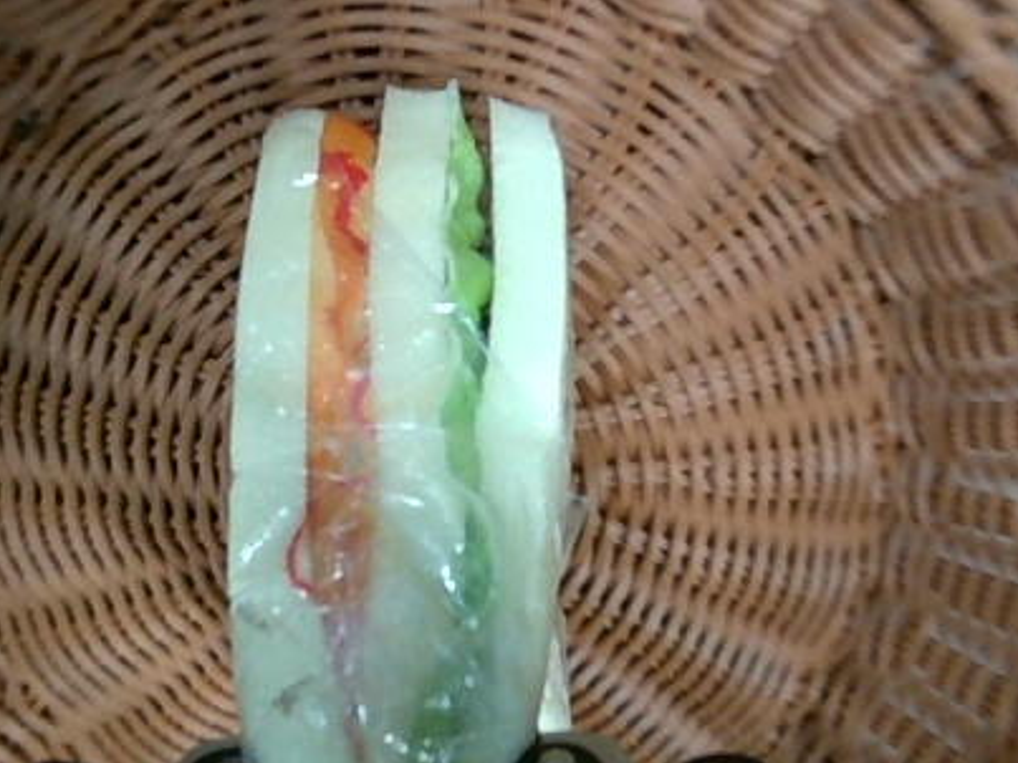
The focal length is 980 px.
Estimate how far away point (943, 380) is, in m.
0.20
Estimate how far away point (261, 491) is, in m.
0.13
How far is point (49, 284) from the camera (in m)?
0.20
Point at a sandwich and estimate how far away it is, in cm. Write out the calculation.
Position in the image: (397, 456)
Edges: (228, 493), (569, 493)
Apparent span = 569 - 228 = 341 px
Real span: about 4.6 cm
Depth = focal length * real span / apparent span = 980 * 4.6 / 341 = 13.2 cm
